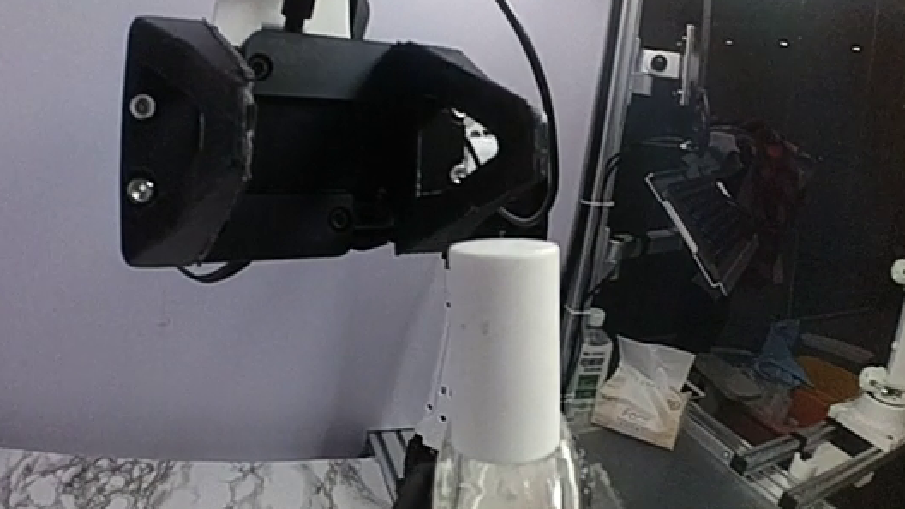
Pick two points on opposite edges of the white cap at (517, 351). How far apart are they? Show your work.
Actual size: about 1.4 cm
Edge pixels: (458, 351), (557, 351)
Size in pixels = 557 - 458 = 99 px
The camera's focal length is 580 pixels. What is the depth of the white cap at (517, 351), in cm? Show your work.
Depth = focal length * actual size / size in pixels = 580 * 1.4 / 99 = 8.2 cm
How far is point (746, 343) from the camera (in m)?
1.570
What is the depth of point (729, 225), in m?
0.891
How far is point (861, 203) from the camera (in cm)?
294.3
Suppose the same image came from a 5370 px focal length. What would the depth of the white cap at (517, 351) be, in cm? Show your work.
Depth = focal length * actual size / size in pixels = 5370 * 1.4 / 99 = 75.9 cm
